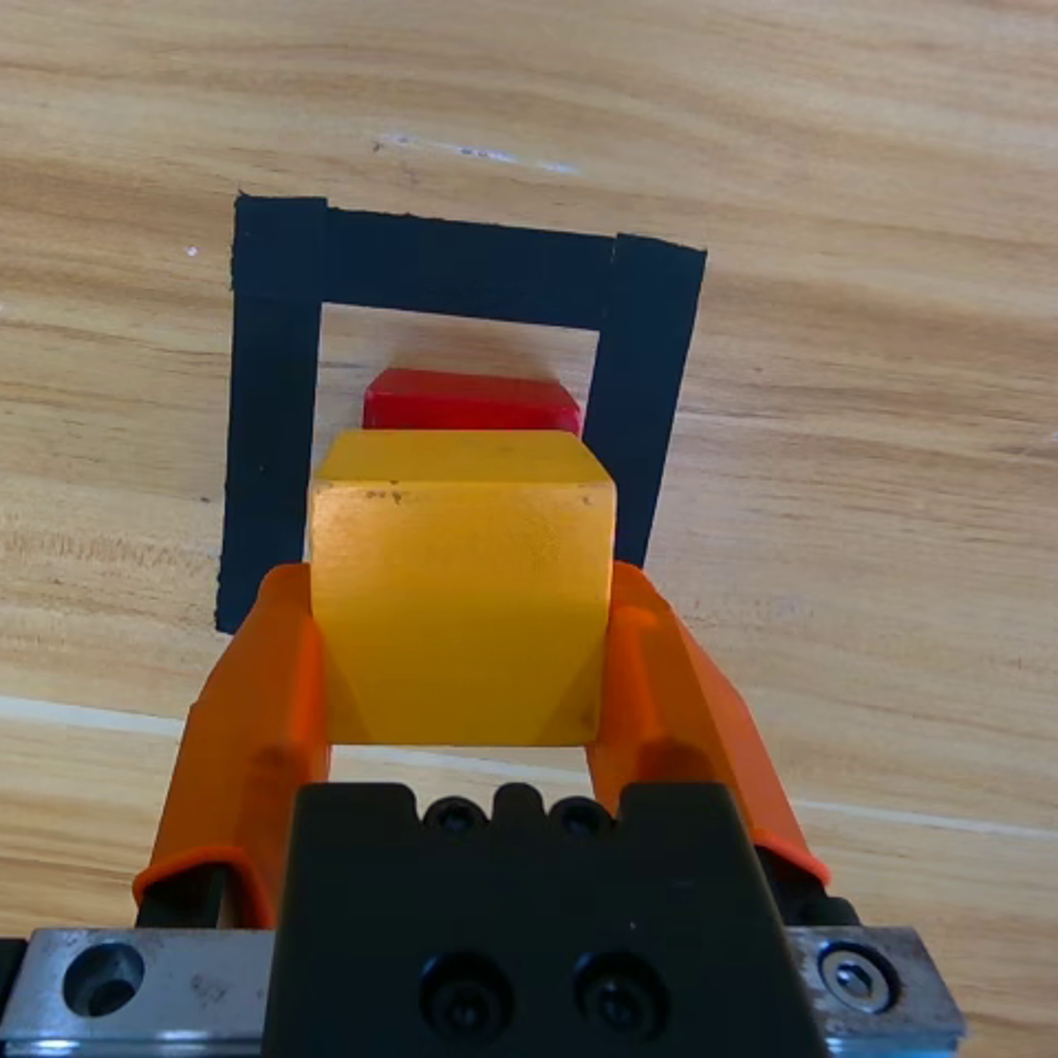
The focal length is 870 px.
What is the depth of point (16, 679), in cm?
22.5
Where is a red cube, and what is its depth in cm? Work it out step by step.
Position in the image: (468, 402)
Edge pixels: (365, 398), (576, 404)
Apparent size = sqrt((576 - 365)^2 + (404 - 398)^2) = 211 px
True size ≈ 4.3 cm
Distance from the camera = focal length * true size / apparent size = 870 * 4.3 / 211 = 17.7 cm
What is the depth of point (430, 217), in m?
0.186
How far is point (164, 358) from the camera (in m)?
0.198
